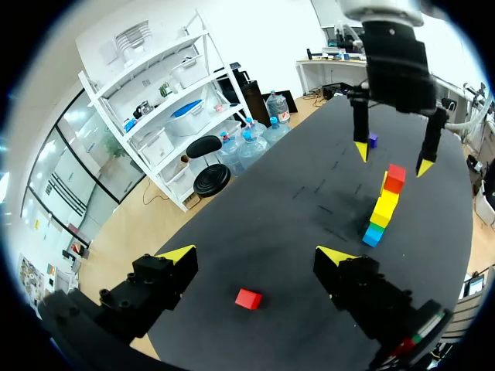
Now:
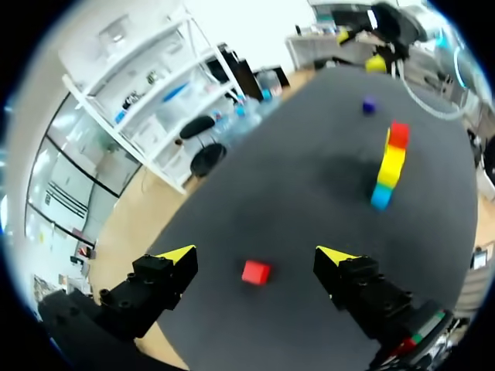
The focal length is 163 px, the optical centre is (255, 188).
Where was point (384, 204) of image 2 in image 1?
[374, 242]
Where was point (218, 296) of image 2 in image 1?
[211, 314]
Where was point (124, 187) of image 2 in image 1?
[125, 194]
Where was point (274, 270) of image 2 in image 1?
[265, 299]
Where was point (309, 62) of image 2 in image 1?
[318, 87]
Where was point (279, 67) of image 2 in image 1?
[288, 91]
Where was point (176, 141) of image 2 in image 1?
[182, 158]
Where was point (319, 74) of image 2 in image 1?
[326, 105]
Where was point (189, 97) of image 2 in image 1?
[199, 114]
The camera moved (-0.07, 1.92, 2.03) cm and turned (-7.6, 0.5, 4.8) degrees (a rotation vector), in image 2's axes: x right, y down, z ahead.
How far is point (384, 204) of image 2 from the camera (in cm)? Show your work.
In image 1: (374, 242)
Lens distortion: too large to triangulate
Depth ≈ 20.5 cm
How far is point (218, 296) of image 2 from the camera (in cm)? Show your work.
In image 1: (211, 314)
Lens distortion: too large to triangulate
Depth ≈ 24.9 cm
